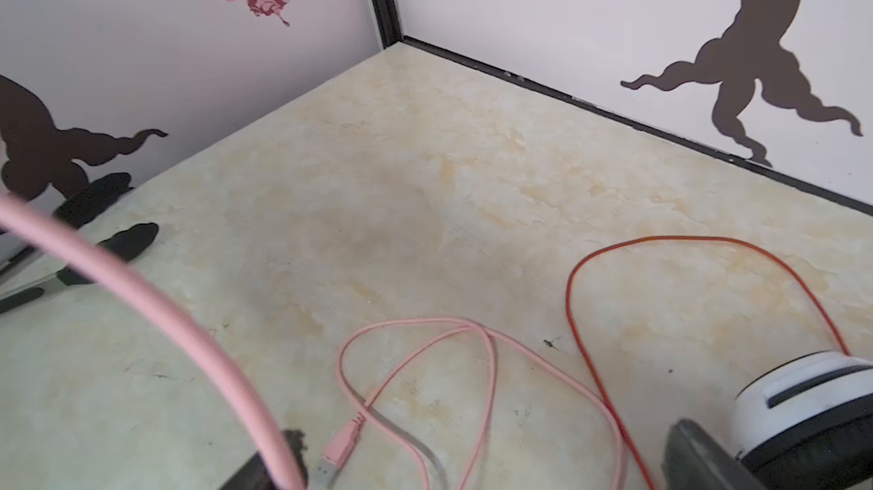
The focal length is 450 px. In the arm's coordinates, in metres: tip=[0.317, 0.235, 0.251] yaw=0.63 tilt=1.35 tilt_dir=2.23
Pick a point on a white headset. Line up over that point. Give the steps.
White headset: pixel (814, 386)
Spot straight below the gripper: below the image
Error right in the image ≈ 0.164 m
Error up in the image ≈ 0.081 m
Image right, in the arm's axes = (cos(yaw), sin(yaw)) = (cos(0.63), sin(0.63)) = (0.808, 0.589)
Image up, in the arm's axes = (-sin(yaw), cos(yaw)) = (-0.589, 0.808)
Move = error right × image right + error up × image up = 0.164 × (0.808, 0.589) + 0.081 × (-0.589, 0.808) = (0.085, 0.162) m
Target = tip + move = (0.317, 0.235) + (0.085, 0.162) = (0.402, 0.397) m
Length of the move = √(0.085² + 0.162²) = 0.183 m
Already lined up (within 0.02 m)? 0.183 ≥ 0.02, so no
